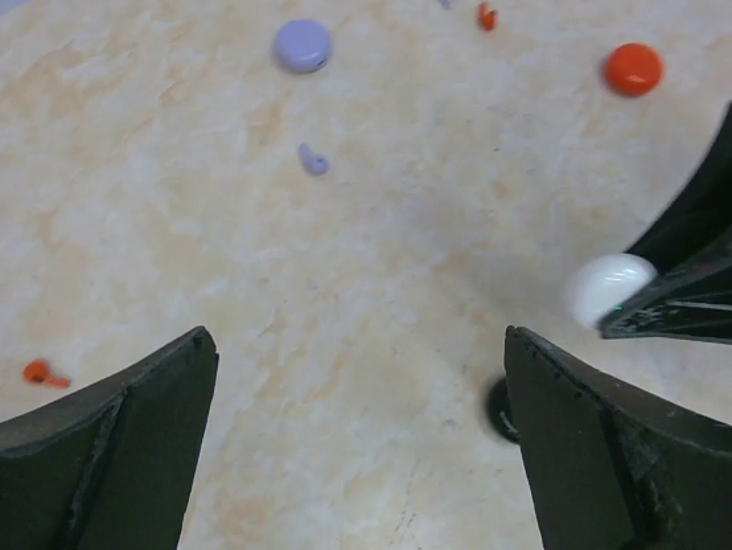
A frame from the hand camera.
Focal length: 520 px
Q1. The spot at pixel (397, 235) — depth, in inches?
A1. The depth is 16.4 in.

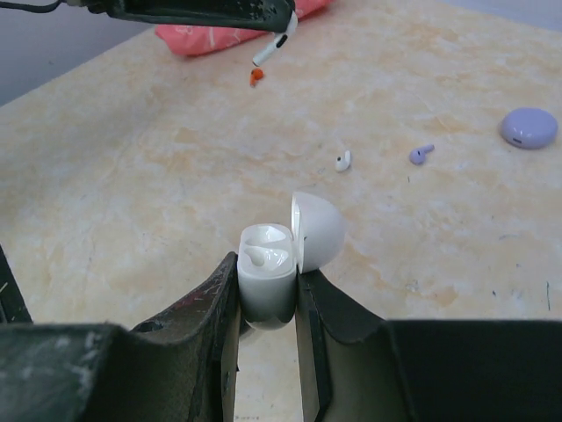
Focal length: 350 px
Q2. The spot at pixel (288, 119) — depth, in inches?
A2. The depth is 17.2 in.

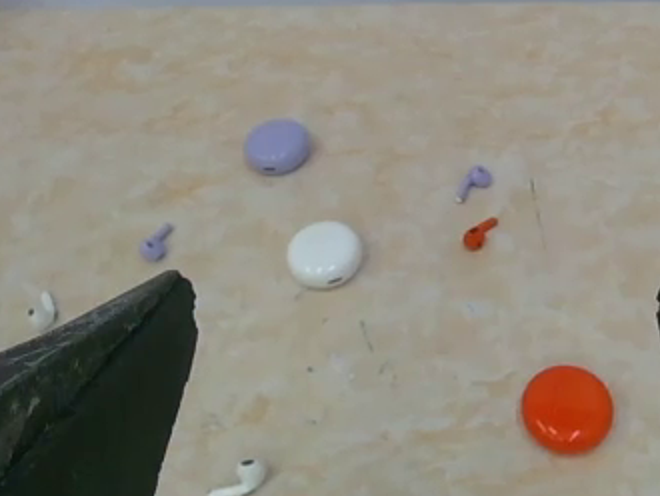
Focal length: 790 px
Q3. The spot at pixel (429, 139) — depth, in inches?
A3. The depth is 23.3 in.

